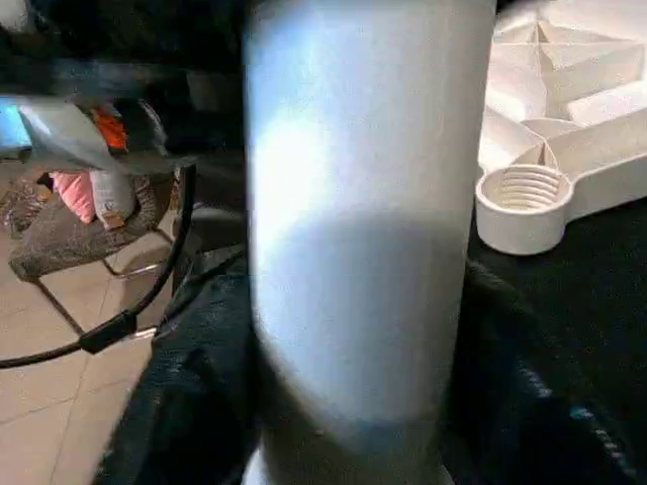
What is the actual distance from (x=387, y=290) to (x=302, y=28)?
4.2 cm

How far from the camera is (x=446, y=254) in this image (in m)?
0.069

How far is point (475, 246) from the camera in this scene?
11.25 inches

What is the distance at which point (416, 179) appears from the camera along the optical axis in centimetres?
6.2

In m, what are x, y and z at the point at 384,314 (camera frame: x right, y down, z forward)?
(0.010, 0.012, 0.067)

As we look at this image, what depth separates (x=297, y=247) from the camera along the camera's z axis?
6.7 centimetres

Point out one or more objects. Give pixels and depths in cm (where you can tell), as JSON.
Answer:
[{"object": "leg", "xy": [358, 202], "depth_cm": 6.2}, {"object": "threaded corner socket", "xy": [523, 198]}]

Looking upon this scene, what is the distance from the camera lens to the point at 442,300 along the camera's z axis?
0.072 meters

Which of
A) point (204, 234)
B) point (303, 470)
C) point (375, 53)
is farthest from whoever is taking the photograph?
point (204, 234)

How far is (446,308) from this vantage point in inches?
2.87

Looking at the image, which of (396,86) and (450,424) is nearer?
(396,86)

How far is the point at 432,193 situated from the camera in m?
0.064

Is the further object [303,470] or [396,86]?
[303,470]

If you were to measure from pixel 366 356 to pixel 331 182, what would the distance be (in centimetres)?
3.0

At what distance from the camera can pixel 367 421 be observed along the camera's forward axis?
0.239 ft

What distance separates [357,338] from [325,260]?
0.048 ft

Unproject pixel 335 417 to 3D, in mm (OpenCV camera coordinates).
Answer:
(2, 31, 72)
